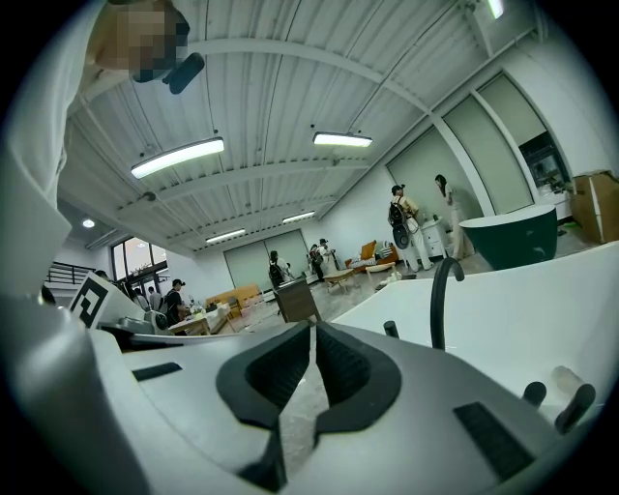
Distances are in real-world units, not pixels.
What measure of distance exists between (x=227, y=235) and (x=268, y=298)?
272.2 cm

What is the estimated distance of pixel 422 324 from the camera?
0.805 meters

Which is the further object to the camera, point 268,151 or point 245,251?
point 245,251

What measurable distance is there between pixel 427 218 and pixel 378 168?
1826mm

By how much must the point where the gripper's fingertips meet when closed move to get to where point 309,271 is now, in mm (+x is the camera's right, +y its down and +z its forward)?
(-92, 805, 5191)

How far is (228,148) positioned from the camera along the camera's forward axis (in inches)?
68.50

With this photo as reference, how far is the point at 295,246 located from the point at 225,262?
2636 mm

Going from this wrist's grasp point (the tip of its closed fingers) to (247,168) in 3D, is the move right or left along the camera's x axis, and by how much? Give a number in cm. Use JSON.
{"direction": "left", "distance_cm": 114.0}

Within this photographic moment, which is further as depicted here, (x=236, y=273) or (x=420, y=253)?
(x=236, y=273)

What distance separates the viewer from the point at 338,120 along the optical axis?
192.7 cm

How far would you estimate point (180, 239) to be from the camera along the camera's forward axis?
330.0 centimetres

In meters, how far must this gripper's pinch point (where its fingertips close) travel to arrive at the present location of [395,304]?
1.118

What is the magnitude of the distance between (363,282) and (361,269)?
0.906 metres

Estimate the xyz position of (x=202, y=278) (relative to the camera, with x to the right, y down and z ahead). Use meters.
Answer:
(-3.927, 1.120, 4.486)

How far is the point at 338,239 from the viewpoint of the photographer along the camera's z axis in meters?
5.875

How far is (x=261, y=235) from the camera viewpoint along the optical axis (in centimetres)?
526.9

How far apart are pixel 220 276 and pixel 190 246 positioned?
1.504 m

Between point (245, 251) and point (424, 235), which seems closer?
point (424, 235)

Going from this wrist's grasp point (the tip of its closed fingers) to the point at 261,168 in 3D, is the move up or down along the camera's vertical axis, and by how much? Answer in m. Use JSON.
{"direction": "up", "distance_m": 1.486}

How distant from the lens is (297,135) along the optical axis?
2.029m

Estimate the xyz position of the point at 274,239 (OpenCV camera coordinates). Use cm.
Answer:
(-134.3, -30.7, 511.9)

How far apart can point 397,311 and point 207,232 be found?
14.970ft

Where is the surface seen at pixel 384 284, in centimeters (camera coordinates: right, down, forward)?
(80.3, 40.8, 149.1)

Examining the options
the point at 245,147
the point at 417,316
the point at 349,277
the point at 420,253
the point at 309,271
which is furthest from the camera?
the point at 309,271

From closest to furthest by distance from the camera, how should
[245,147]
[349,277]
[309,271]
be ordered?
[245,147] → [349,277] → [309,271]

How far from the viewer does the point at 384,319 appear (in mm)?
885

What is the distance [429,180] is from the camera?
2479 mm
